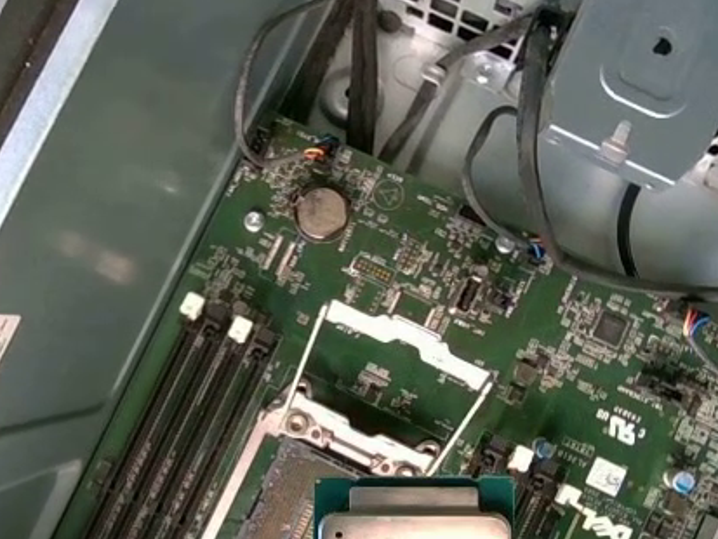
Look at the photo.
(1) How far from the camera would you say the cpu cover at 397,334 is?
Solution: 27.2 centimeters
(2) How far away does the spot at pixel 661,200 sit from the point where this was shot?
Solution: 28.5 centimeters
(3) Depth to the spot at pixel 680,259, please.
Solution: 28.5 centimeters
(4) Determine whether the spot at pixel 79,346 is positioned farther from the camera than the spot at pixel 247,98.
Solution: nope
(5) What's the z-distance of the spot at pixel 492,225 from the camera?
Solution: 27.2 centimeters
(6) In this picture, how far from the camera is the spot at pixel 480,119?
Solution: 29.6 centimeters
